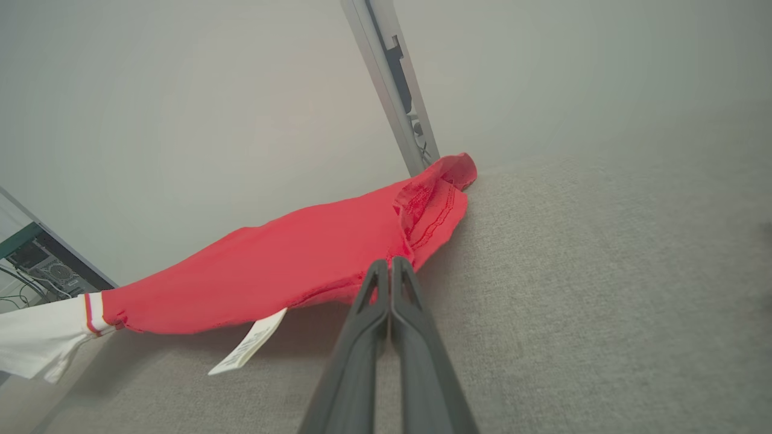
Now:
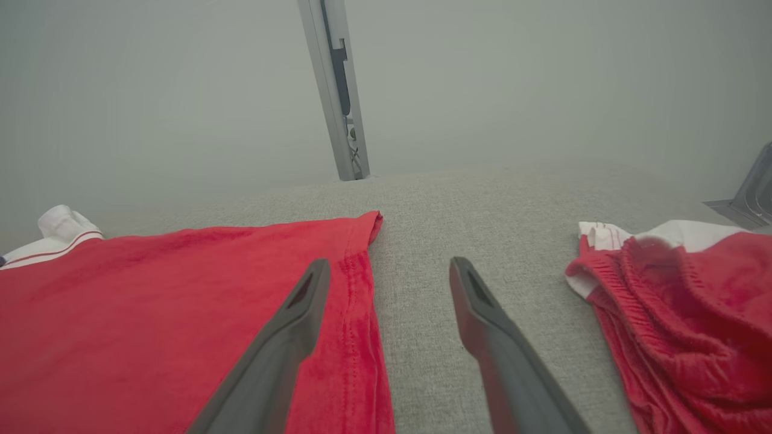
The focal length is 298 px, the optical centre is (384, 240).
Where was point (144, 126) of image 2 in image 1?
[229, 166]
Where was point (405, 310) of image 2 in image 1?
[537, 368]
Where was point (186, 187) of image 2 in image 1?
[272, 214]
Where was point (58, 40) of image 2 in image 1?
[145, 106]
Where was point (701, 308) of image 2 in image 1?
out of view
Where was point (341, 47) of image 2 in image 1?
[395, 45]
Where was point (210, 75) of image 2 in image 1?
[275, 106]
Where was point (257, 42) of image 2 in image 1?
[311, 61]
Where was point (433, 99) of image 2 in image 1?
[506, 70]
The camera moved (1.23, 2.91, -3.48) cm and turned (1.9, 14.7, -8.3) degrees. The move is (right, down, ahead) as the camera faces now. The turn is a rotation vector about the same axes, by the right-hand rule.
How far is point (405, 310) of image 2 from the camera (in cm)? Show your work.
Match in image 1: (537, 368)
Lens distortion: small
Without the rotation = (537, 368) rotated by (-1.9, -14.7, 8.3) degrees = (433, 383)
Disparity in y = 383 - 310 = 73 px
Pixels from centre = 383 - 240 = 143 px
Depth = (focal length · move down - pixels from centre · move ahead) / disparity = (298 · 2.91 - 143 · (-3.48)) / 73 = (867.18 - (-497.64)) / 73 = 1364.82 / 73 = 18.7 cm
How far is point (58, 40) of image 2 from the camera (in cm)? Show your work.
Match in image 1: (145, 106)
Lens distortion: too large to triangulate
Estimated depth ≈ 49.5 cm
